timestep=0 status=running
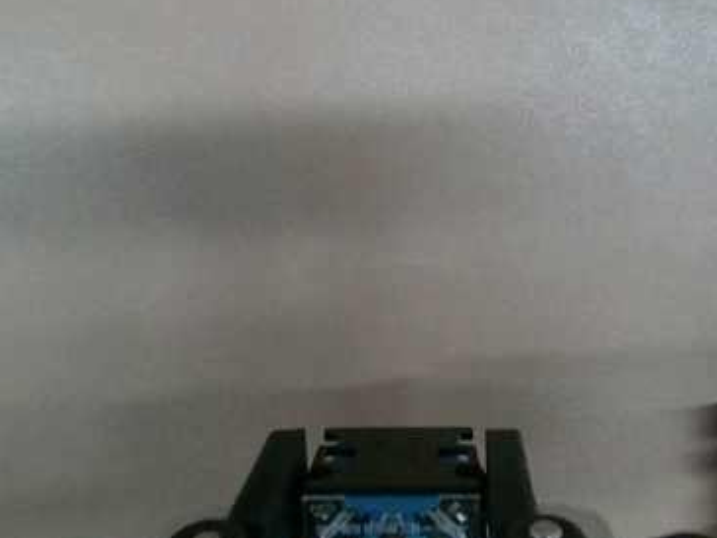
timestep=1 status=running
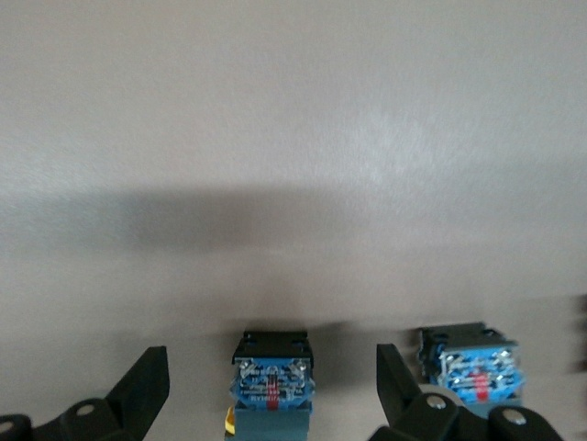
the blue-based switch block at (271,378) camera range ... 14.8 cm
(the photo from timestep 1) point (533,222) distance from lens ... 16.9 cm
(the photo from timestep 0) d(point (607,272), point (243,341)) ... 9.6 cm
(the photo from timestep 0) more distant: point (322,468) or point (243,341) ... point (243,341)
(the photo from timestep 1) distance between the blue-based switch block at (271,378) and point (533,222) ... 14.2 cm
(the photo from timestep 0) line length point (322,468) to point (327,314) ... 5.3 cm
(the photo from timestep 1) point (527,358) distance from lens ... 17.6 cm
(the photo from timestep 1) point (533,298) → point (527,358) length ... 3.1 cm
